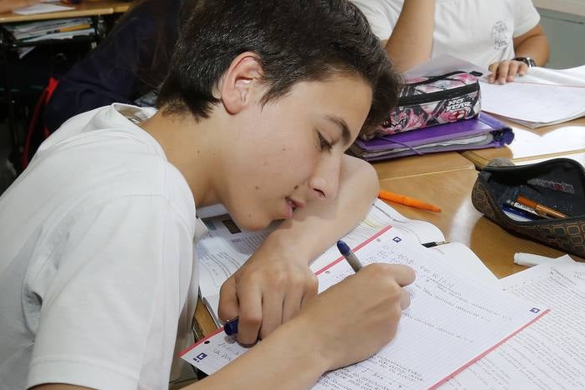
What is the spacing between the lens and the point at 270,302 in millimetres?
869

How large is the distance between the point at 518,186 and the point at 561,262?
17cm

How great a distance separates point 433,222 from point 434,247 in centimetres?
12

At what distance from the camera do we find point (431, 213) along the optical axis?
1.21 metres

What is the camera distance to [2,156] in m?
4.08

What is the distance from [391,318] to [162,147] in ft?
1.09

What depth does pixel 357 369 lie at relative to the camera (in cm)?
79

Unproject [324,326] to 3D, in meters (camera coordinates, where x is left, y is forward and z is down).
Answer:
(-0.03, 0.78, 0.14)

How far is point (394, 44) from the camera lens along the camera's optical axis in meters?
1.94

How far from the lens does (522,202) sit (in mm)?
1116

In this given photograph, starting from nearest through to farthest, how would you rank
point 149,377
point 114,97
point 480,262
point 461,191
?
point 149,377 → point 480,262 → point 461,191 → point 114,97

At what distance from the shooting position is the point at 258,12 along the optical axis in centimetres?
95

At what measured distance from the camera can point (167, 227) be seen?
703 mm

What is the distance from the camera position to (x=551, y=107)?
1.71 metres

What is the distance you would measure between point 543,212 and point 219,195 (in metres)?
0.48

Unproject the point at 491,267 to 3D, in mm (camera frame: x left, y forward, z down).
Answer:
(-270, 1024, 98)

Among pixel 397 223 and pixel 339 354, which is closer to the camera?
pixel 339 354

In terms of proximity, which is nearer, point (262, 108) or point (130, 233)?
point (130, 233)

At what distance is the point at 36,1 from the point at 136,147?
3.08 metres

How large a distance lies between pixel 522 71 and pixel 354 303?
1.34 meters

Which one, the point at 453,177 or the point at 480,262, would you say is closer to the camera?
the point at 480,262

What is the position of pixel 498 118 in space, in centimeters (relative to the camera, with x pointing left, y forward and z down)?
(-46, 169, -17)

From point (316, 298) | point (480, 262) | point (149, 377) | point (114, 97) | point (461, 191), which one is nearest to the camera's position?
point (149, 377)
